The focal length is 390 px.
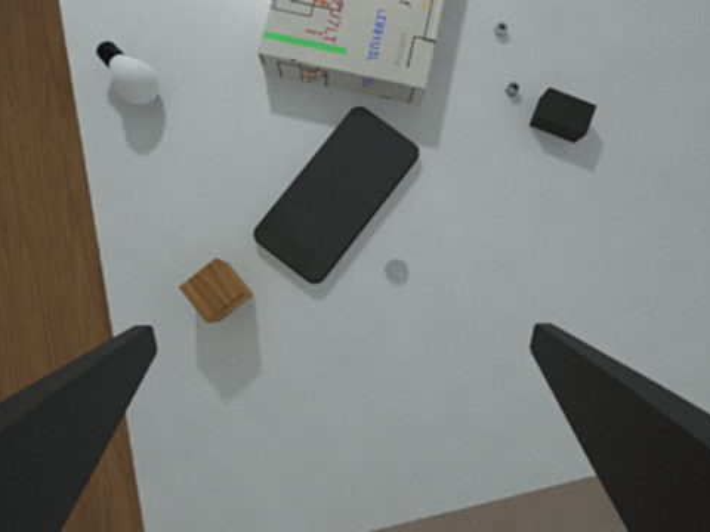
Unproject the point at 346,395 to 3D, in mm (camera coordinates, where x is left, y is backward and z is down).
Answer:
(7, -300, 99)

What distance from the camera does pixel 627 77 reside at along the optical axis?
33.3cm

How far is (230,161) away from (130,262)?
0.368 ft

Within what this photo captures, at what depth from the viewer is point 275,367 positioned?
11.83 inches

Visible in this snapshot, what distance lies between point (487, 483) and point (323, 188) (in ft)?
0.847

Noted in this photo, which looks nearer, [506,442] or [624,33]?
[506,442]

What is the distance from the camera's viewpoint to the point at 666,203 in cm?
32.2

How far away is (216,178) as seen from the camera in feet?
1.035

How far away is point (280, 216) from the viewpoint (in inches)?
12.01

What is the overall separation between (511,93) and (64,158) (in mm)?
1279

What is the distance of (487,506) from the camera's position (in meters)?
0.736

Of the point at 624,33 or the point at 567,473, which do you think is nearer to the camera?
the point at 567,473

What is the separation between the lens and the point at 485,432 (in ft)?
0.982

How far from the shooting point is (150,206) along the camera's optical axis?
31.2 centimetres

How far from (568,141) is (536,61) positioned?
0.074 m

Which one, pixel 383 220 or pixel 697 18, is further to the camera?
pixel 697 18

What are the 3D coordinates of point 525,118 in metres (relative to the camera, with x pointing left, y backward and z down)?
(-0.142, -0.327, -0.123)

